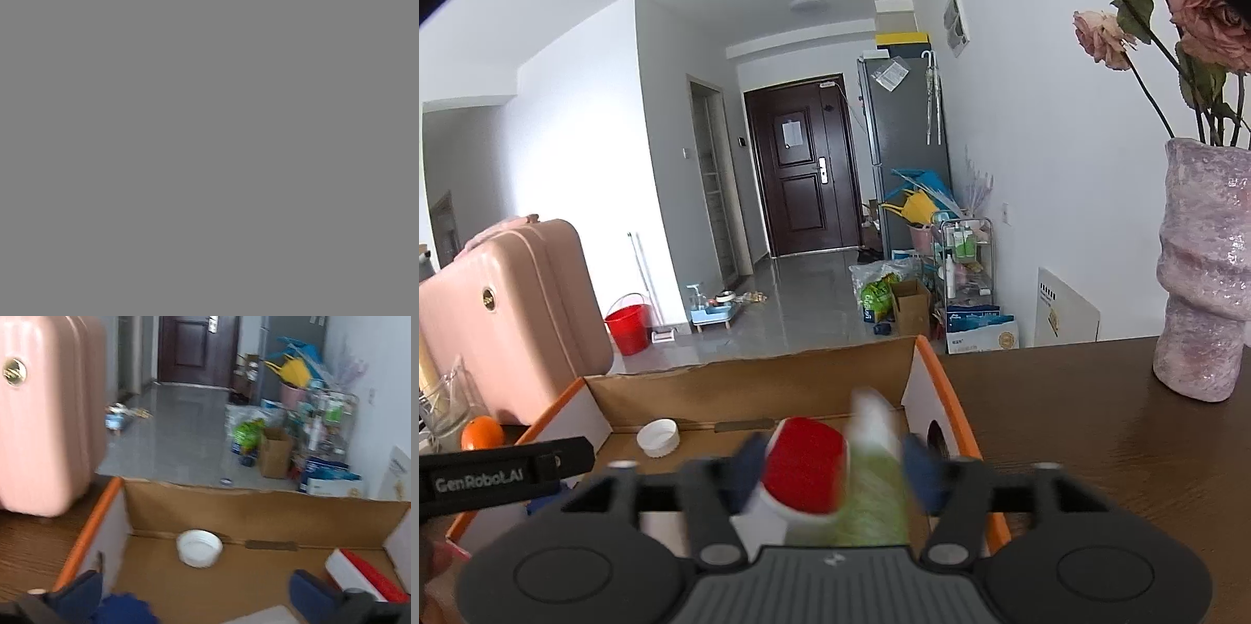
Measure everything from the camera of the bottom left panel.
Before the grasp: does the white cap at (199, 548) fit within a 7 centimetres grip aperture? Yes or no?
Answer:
yes
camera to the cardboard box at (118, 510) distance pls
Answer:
28.9 centimetres
